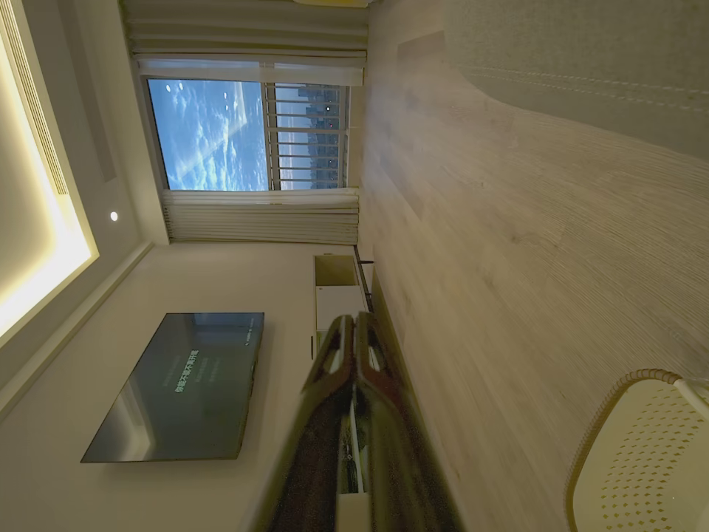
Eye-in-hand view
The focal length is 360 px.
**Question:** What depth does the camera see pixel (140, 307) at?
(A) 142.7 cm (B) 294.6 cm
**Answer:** B

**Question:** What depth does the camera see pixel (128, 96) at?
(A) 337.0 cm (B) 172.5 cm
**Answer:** A

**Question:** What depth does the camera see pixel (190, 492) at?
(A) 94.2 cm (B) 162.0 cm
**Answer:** B

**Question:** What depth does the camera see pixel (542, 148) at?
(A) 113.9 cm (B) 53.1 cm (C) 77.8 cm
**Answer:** C

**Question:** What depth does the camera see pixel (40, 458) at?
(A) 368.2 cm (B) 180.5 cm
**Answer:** B

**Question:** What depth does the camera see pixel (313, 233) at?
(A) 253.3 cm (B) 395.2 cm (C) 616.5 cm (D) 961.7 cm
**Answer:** B

